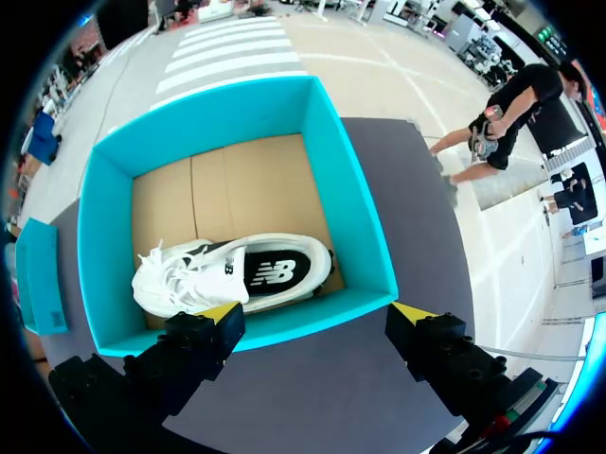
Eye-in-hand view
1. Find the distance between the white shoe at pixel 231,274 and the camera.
17.7 centimeters
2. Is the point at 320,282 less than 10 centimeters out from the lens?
nope
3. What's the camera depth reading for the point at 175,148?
25.4 centimeters
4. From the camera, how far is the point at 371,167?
36.5 centimeters
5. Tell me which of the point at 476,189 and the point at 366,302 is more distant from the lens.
the point at 476,189
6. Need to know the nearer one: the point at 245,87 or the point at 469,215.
the point at 245,87
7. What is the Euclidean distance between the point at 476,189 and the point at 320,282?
218.1 centimeters
